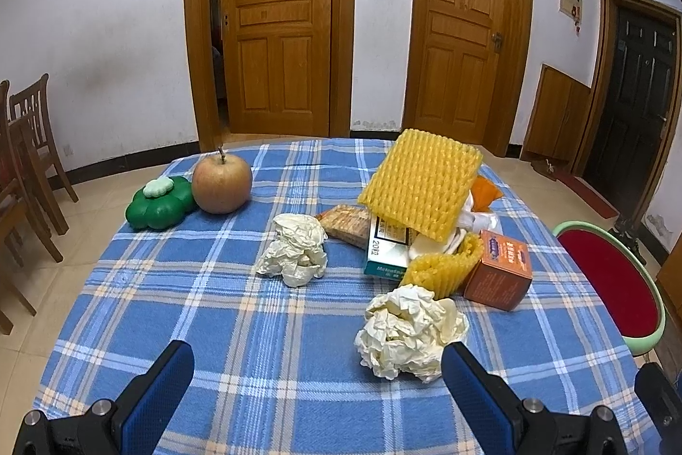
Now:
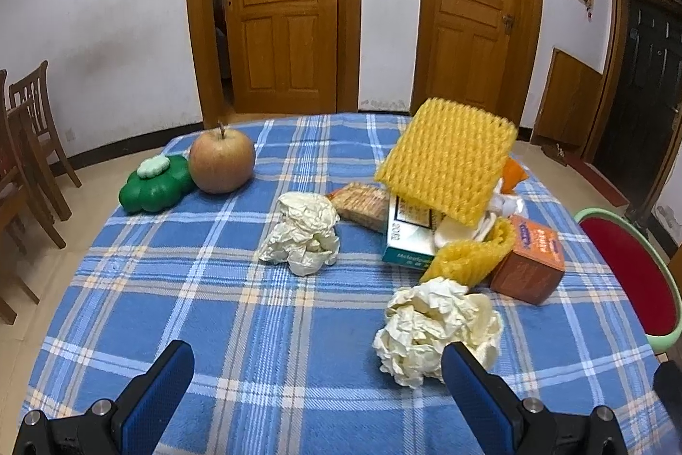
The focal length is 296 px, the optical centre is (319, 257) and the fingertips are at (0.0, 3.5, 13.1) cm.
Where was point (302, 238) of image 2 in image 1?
[294, 254]
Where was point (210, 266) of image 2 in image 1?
[213, 278]
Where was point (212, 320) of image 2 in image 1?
[215, 324]
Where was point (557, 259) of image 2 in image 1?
[525, 269]
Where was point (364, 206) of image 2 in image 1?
[349, 225]
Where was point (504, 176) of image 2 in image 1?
[476, 196]
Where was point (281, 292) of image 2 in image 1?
[276, 301]
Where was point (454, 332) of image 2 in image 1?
[422, 331]
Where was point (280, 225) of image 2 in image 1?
[275, 242]
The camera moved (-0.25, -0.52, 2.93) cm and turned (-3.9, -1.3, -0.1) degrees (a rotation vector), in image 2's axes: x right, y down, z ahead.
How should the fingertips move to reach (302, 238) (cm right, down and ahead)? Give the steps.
Same point in image 1: (294, 254)
Lens distortion: small
With the camera's turn undone = (294, 254) rotated by (3.9, 1.3, 0.1) degrees = (301, 234)
Parallax in y = 234 - 238 = -4 px, too small to triangulate
Depth ≈ 19.4 cm
Right of the camera = (x - centre x) × depth / focal length = (302 - 319) × 19.4 / 296 = -1.1 cm
Down from the camera = (y - centre y) × depth / focal length = (238 - 257) × 19.4 / 296 = -1.2 cm
Offset = (right, down, depth) - fingertips = (-1.1, -1.2, 19.4) - (0.0, 3.5, 13.1) = (-1.1, -4.7, 6.3) cm
Between the fingers? no
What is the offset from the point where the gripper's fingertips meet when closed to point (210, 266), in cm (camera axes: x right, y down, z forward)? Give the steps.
Same point in image 1: (213, 278)
Lens distortion: too large to triangulate
Depth ≈ 21.5 cm
Right of the camera ≈ -8.3 cm
Down from the camera ≈ 0.7 cm
Offset = (right, down, depth) - fingertips = (-8.3, 0.7, 21.5) - (0.0, 3.5, 13.1) = (-8.3, -2.8, 8.4) cm
Between the fingers? no
